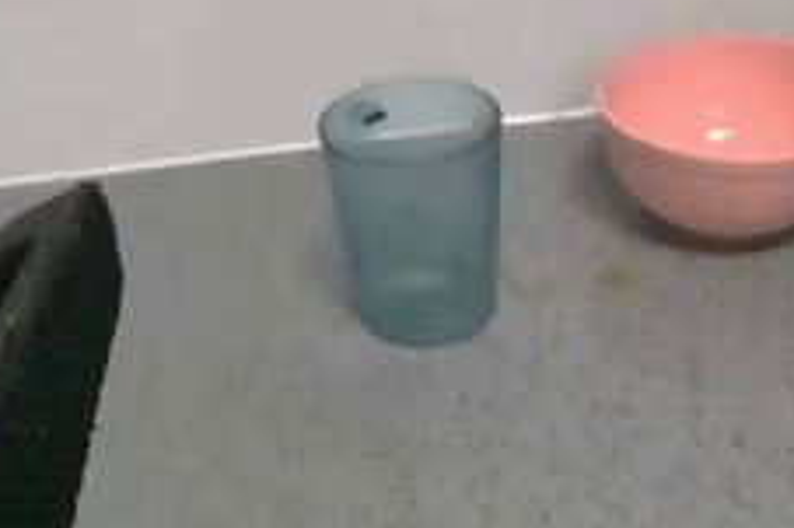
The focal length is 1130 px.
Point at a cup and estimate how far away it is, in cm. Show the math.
Pixel: (421, 295)
Edge pixels: (409, 82), (409, 344)
Span in the image = 344 - 82 = 262 px
Physical span: about 12.9 cm
Distance from the camera = focal length * physical span / span in the image = 1130 * 12.9 / 262 = 55.6 cm
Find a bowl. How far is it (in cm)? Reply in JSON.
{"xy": [739, 113], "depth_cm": 65.2}
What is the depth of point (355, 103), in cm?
55.2
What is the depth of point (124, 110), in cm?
71.2
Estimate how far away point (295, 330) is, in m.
0.576
